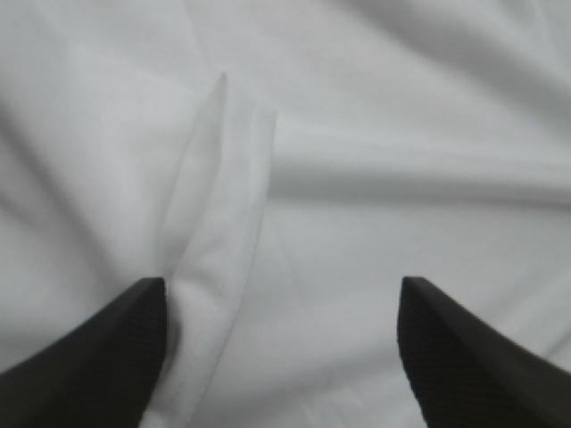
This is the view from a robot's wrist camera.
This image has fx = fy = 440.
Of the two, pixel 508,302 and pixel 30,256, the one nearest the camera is pixel 30,256.
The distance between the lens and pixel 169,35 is 6 in.
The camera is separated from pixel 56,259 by 6 in.
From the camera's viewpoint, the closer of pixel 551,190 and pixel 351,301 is pixel 351,301.
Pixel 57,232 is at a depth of 6 in.
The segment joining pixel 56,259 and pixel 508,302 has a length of 8 in.
